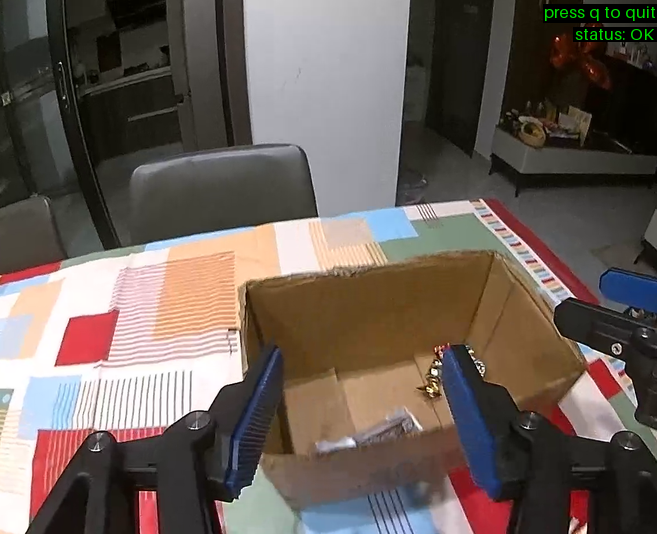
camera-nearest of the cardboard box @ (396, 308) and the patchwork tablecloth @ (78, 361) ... The cardboard box
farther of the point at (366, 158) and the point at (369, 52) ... The point at (366, 158)
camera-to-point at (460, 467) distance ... 28 cm
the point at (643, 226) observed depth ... 190 cm
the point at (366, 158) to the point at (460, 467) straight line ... 130 cm
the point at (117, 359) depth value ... 40 cm
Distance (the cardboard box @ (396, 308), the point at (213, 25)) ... 126 cm
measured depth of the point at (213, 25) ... 103 cm
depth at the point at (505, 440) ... 7 cm
